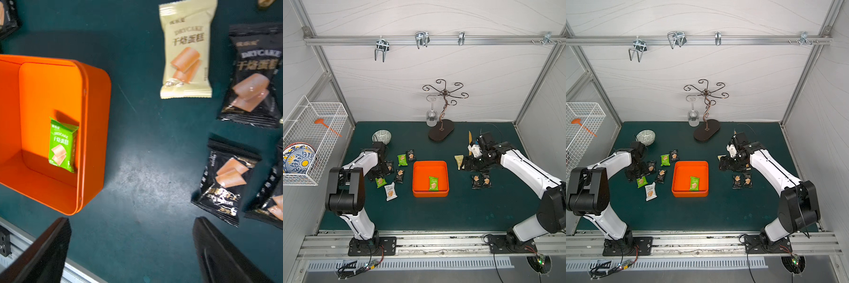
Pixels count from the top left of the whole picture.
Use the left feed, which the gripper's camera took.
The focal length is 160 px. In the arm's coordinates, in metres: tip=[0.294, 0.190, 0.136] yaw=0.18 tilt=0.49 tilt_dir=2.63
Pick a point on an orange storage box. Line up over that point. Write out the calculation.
Orange storage box: pixel (92, 123)
Going straight down, the gripper lands at: (166, 165)
Gap right in the picture ≈ -0.086 m
Gap up in the picture ≈ 0.052 m
Picture right, in the arm's axes = (cos(yaw), sin(yaw)) = (cos(0.18), sin(0.18)) = (0.984, 0.179)
Picture up, in the arm's axes = (-sin(yaw), cos(yaw)) = (-0.179, 0.984)
Move = gap right × picture right + gap up × picture up = -0.086 × (0.984, 0.179) + 0.052 × (-0.179, 0.984) = (-0.094, 0.036) m
Target = tip + move = (0.294, 0.190) + (-0.094, 0.036) = (0.200, 0.226) m
Distance to move = √((-0.094)² + 0.036²) = 0.101 m
Lined up to begin with (within 0.02 m)? 0.101 ≥ 0.02, so no
